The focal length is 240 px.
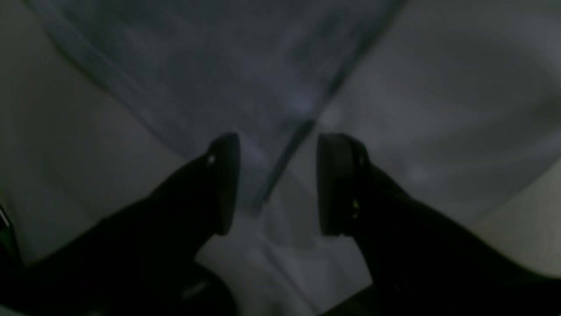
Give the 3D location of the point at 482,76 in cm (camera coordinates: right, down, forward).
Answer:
(7.5, -3.2, 9.0)

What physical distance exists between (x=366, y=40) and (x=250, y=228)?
13.8cm

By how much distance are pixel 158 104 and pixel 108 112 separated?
0.208 feet

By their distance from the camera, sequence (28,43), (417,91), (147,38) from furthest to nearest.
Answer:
(28,43), (147,38), (417,91)

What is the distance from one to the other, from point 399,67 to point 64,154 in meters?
0.338

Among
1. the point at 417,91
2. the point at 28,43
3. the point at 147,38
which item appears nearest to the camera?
the point at 417,91

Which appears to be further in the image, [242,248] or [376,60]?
[242,248]

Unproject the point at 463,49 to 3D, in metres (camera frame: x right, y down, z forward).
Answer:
(0.068, -0.042, 0.089)

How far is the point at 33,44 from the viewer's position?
0.212 metres

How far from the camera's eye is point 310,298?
175 millimetres

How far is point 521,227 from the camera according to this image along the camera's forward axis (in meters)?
0.102

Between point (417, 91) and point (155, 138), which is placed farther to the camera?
point (155, 138)

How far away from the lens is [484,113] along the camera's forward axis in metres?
0.093

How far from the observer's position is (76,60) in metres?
0.191

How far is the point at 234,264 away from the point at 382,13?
19.6 cm

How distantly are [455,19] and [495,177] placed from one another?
66mm

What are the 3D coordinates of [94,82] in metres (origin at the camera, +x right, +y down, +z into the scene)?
(-0.156, -0.063, 0.192)

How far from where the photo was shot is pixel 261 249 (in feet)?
0.585

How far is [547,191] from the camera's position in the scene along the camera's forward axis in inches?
3.74

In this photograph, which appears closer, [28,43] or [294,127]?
[294,127]

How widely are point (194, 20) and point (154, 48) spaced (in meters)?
0.040

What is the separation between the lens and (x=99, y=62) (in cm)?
18.0

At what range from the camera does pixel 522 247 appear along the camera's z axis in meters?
0.104
